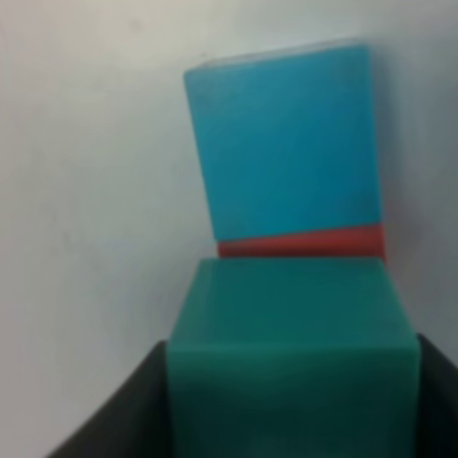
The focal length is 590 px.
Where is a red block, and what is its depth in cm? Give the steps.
Position in the image: (302, 246)
Edges: (241, 238), (384, 242)
Size in pixels = sqrt((384 - 241)^2 + (242 - 238)^2) = 143 px
Real size ≈ 3.6 cm
Distance from the camera = focal length * real size / size in pixels = 590 * 3.6 / 143 = 14.9 cm
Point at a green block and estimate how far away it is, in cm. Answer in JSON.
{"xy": [293, 351], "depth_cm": 11.3}
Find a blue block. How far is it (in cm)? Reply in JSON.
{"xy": [283, 144], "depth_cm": 14.2}
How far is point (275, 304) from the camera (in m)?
0.13
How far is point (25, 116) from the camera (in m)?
0.16
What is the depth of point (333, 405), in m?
0.12
